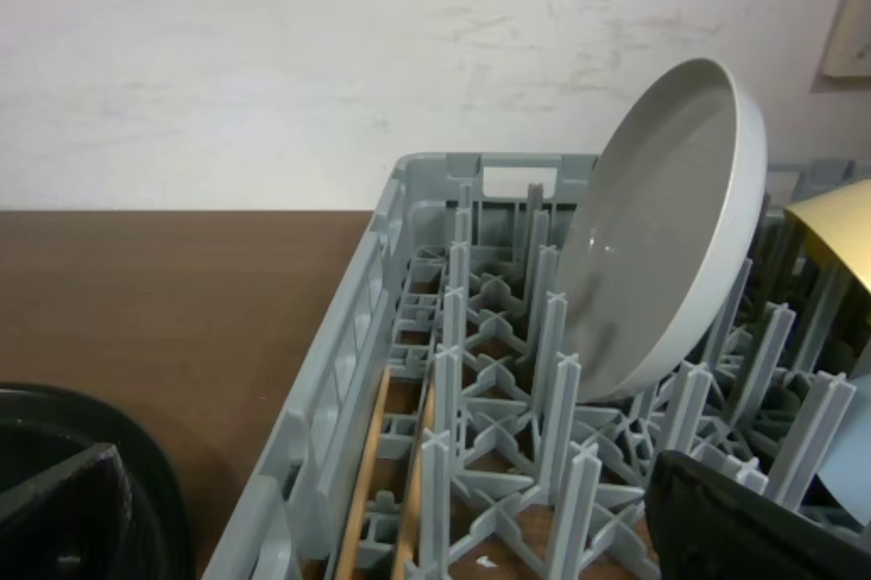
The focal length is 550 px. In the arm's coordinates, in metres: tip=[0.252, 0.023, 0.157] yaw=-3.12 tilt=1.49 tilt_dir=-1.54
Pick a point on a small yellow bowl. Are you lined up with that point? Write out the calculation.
Small yellow bowl: pixel (868, 218)
Going straight down, the gripper lands: below the image
Error right in the image ≈ 0.259 m
Error up in the image ≈ 0.208 m
Image right, in the arm's axes = (cos(yaw), sin(yaw)) = (cos(-3.12), sin(-3.12)) = (-1.000, -0.022)
Image up, in the arm's axes = (-sin(yaw), cos(yaw)) = (0.022, -1.000)
Move = error right * image right + error up * image up = 0.259 * (-1.000, -0.022) + 0.208 * (0.022, -1.000) = (-0.254, -0.214) m
New position = tip + move = (0.252, 0.023) + (-0.254, -0.214) = (-0.002, -0.191) m
Length of the move = sqrt((-0.254)^2 + (-0.214)^2) = 0.332 m
Lined up (within 0.02 m)? 0.332 >= 0.02, so no
